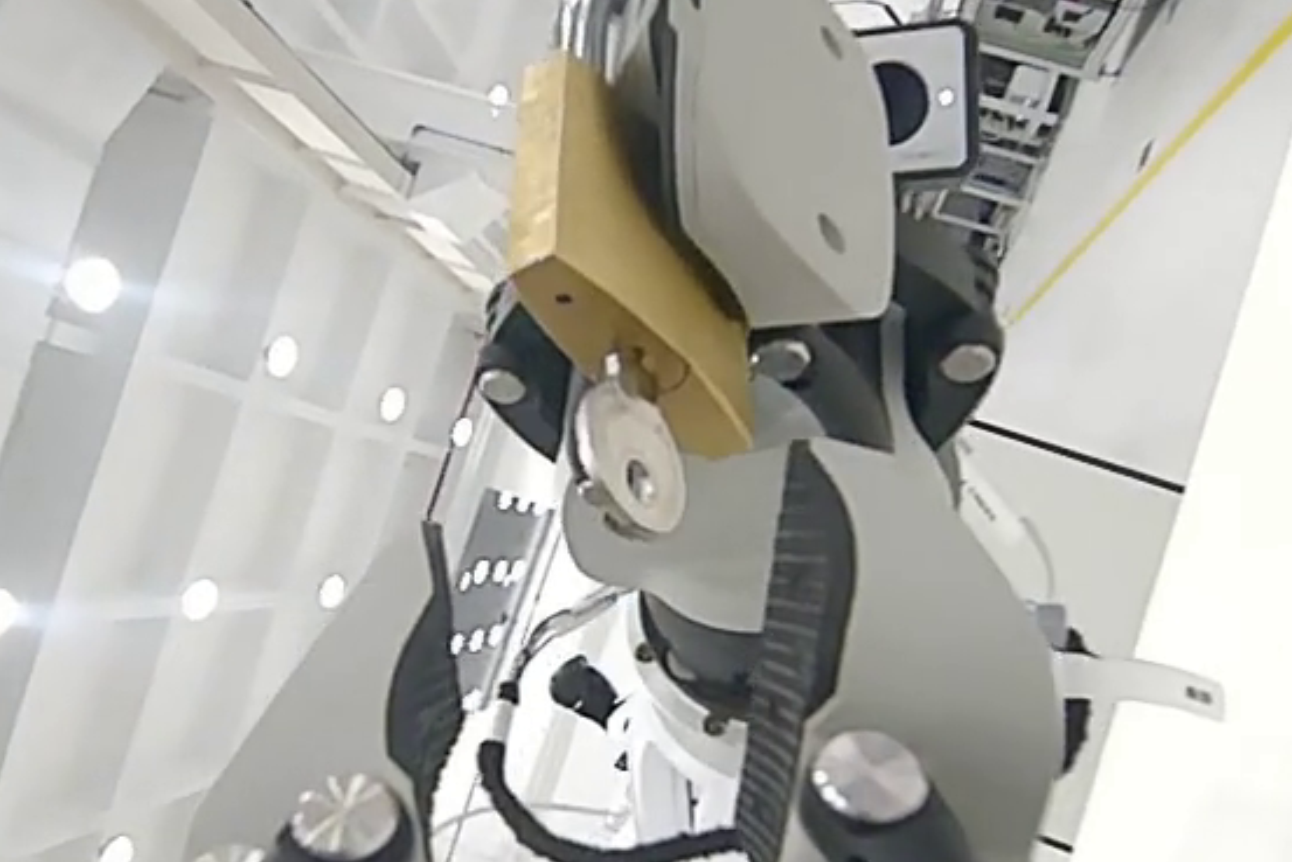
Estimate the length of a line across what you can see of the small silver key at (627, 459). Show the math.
Physical span: about 2.5 cm
Edge pixels: (578, 404), (682, 521)
Apparent span = sqrt((682 - 578)^2 + (521 - 404)^2) = 157 px
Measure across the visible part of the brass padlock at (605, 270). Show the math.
Physical span: about 6.2 cm
Edge pixels: (519, 118), (712, 457)
Apparent span = sqrt((712 - 519)^2 + (457 - 118)^2) = 390 px
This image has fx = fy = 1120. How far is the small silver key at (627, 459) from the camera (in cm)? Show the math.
Depth = focal length * physical span / apparent span = 1120 * 2.5 / 157 = 17.8 cm
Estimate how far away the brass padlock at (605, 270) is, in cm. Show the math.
Depth = focal length * physical span / apparent span = 1120 * 6.2 / 390 = 17.8 cm
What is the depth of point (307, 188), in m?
5.794
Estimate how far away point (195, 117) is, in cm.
504.4
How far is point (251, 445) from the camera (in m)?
6.092
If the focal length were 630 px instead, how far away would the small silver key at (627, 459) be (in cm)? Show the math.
Depth = focal length * physical span / apparent span = 630 * 2.5 / 157 = 10.0 cm
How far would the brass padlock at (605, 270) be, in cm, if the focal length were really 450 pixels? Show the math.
Depth = focal length * physical span / apparent span = 450 * 6.2 / 390 = 7.2 cm
